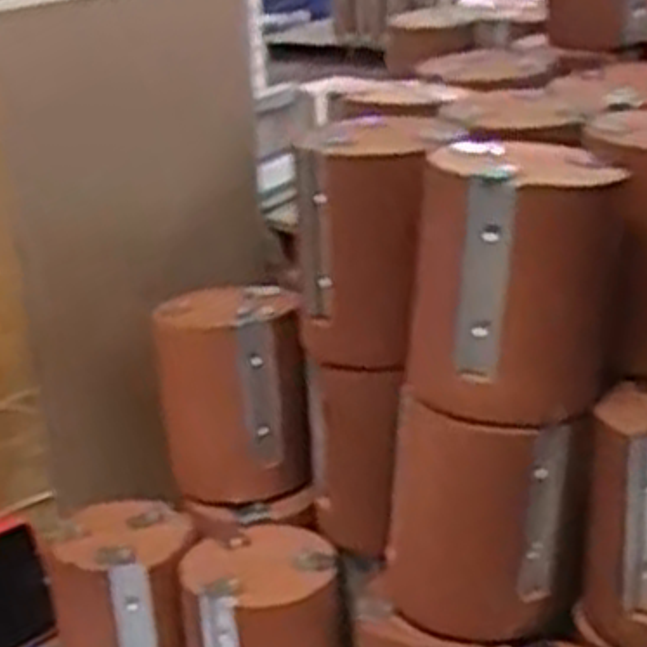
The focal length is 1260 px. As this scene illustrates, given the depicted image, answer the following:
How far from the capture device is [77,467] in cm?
80.0

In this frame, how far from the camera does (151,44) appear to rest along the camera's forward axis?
2.484 ft

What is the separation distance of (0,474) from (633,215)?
1.328 ft

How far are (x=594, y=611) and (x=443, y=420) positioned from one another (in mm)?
110

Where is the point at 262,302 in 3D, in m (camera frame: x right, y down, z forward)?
(-0.033, -0.011, 0.684)

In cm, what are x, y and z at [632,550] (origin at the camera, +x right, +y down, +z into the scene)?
(12.8, 9.4, 52.8)

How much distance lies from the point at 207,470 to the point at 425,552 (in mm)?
178

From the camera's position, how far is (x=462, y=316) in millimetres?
511

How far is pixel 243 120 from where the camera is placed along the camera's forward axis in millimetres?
837

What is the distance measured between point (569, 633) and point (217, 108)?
0.412 metres

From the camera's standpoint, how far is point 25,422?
737 millimetres

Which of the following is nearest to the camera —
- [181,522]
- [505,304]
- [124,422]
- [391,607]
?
[505,304]

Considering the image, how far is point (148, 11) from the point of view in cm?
74.5

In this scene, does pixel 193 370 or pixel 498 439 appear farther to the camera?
pixel 193 370

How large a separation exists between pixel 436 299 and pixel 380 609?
0.148m

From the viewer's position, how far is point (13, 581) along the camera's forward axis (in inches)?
28.85

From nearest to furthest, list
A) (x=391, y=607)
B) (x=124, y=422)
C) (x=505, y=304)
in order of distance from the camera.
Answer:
1. (x=505, y=304)
2. (x=391, y=607)
3. (x=124, y=422)

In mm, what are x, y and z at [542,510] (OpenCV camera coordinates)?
(93, 80, 542)

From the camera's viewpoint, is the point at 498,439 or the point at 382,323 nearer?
the point at 498,439

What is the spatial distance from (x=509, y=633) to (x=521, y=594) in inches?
0.83

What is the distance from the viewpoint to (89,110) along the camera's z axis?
75.3 cm

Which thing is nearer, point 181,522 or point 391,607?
point 391,607

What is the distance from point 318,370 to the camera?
0.603m
